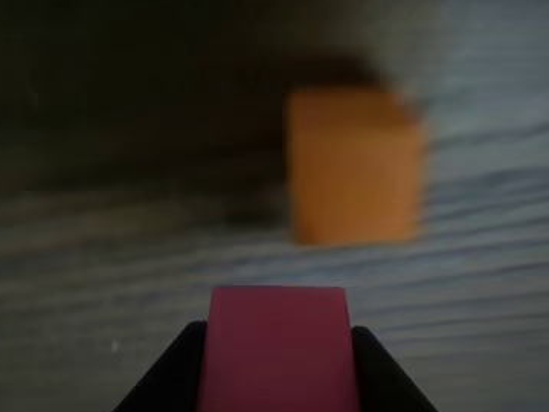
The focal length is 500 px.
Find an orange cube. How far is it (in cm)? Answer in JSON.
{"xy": [354, 165], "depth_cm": 9.6}
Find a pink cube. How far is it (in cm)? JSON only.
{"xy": [275, 353], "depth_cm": 8.3}
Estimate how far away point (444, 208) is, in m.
0.133
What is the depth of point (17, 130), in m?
0.123
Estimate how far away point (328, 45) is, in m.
0.113
